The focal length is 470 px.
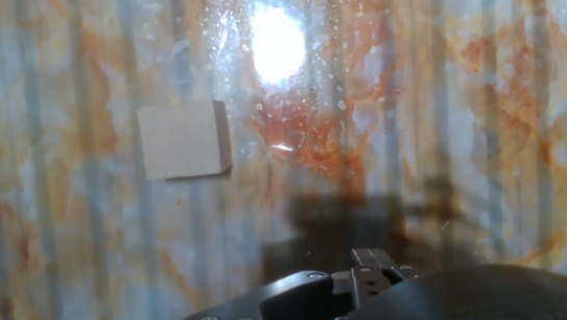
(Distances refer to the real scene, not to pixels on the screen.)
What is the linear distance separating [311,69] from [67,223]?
260 mm

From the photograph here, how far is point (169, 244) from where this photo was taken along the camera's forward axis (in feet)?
1.428

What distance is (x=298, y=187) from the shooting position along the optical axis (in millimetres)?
429

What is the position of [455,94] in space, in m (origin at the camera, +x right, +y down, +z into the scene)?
(0.154, -0.058, 0.420)

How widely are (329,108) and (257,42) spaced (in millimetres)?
86

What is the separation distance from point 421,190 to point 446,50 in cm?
12.7

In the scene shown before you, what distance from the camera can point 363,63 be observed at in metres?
0.417

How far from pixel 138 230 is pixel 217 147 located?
13.0cm

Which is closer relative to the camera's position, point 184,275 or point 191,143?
point 191,143

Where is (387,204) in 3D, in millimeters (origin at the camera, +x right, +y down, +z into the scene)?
(95, 41, 431)

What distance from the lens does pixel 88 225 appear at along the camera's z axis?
43.3cm

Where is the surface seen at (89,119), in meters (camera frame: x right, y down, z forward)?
(-0.172, -0.036, 0.422)

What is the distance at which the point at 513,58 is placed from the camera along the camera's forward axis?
41.6 cm

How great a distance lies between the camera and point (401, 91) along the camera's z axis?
0.419m

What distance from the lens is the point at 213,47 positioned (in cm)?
41.6

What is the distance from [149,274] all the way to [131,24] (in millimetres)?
225

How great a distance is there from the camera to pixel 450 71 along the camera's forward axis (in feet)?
1.371

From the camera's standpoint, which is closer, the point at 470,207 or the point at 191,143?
the point at 191,143

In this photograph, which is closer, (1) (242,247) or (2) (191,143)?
(2) (191,143)

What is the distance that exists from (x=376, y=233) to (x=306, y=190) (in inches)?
2.98

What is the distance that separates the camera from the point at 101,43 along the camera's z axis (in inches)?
16.35
